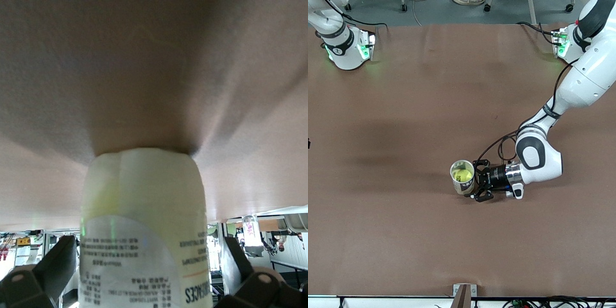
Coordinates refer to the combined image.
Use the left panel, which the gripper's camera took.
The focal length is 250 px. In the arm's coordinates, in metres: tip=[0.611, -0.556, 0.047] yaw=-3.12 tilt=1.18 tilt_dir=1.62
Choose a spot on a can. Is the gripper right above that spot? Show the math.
Can: at (144, 205)
Where the gripper would land: (145, 170)
Offset right in the image ≈ 0.003 m
Offset up in the image ≈ 0.064 m (measured parallel to the ground, though from here the point appears below the landing spot)
Image right, in the arm's axes = (cos(yaw), sin(yaw)) = (cos(-3.12), sin(-3.12)) = (-1.000, -0.022)
Image up, in the arm's axes = (-sin(yaw), cos(yaw)) = (0.022, -1.000)
Move = offset right × image right + offset up × image up = 0.003 × (-1.000, -0.022) + 0.064 × (0.022, -1.000) = (-0.002, -0.064) m
Target = tip + move = (0.611, -0.556) + (-0.002, -0.064) = (0.609, -0.620) m
Length of the move = √((-0.002)² + (-0.064)²) = 0.064 m
Lined up (within 0.02 m)? 0.064 ≥ 0.02, so no
